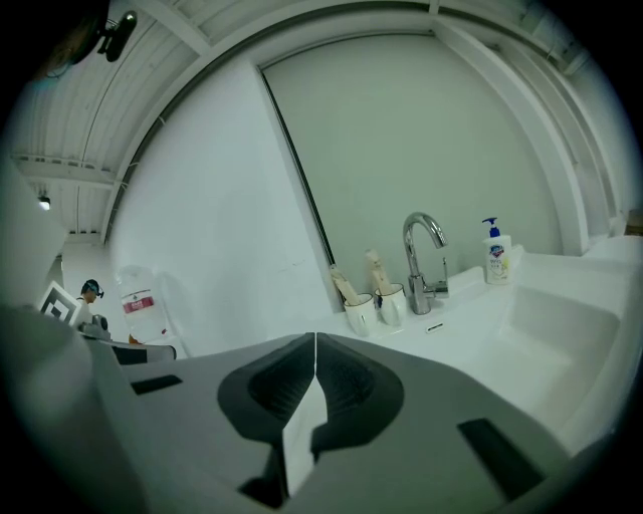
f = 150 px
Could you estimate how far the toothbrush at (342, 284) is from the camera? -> 410 mm
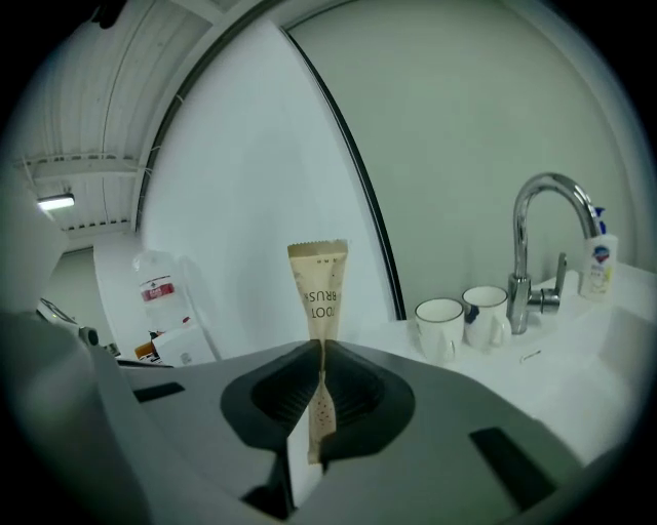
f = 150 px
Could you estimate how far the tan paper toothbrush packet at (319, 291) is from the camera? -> 114 mm
